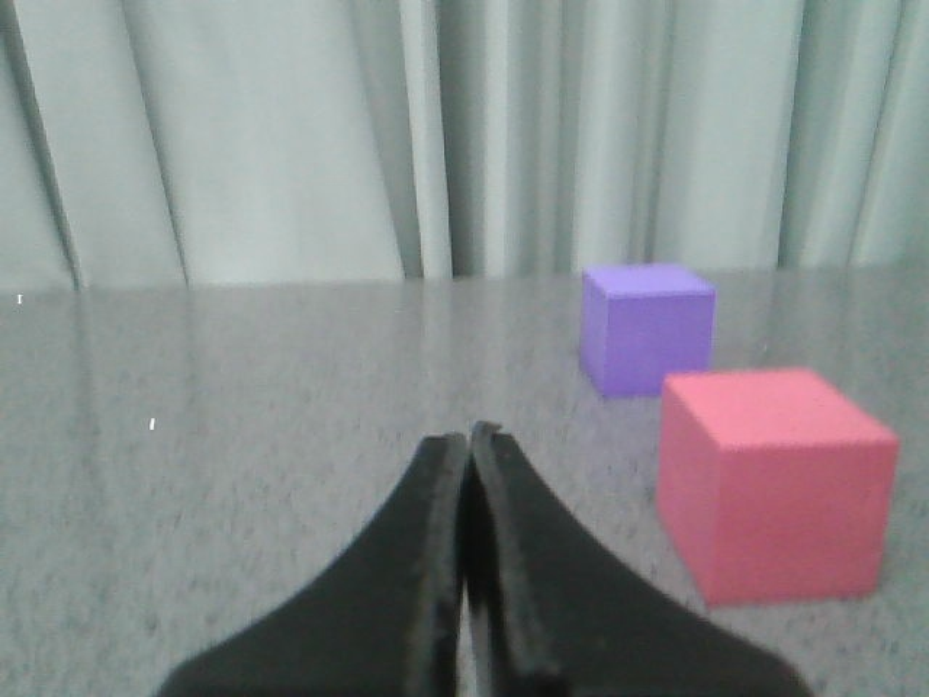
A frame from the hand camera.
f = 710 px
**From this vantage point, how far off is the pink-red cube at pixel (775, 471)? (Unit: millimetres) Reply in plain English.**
Relative to the camera, the pink-red cube at pixel (775, 471) sits at a depth of 234 mm.

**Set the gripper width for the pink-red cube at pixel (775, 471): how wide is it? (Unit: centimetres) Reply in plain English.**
The estimated width of the pink-red cube at pixel (775, 471) is 8.5 cm.

